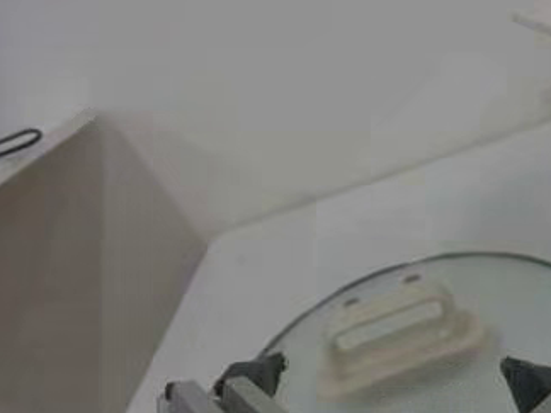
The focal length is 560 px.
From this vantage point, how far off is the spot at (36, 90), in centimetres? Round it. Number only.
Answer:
71
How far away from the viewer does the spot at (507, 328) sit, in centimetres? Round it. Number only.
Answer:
36
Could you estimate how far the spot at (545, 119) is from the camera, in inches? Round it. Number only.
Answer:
24
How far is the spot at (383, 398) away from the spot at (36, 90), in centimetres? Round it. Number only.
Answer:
56
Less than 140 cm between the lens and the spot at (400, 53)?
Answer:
Yes.
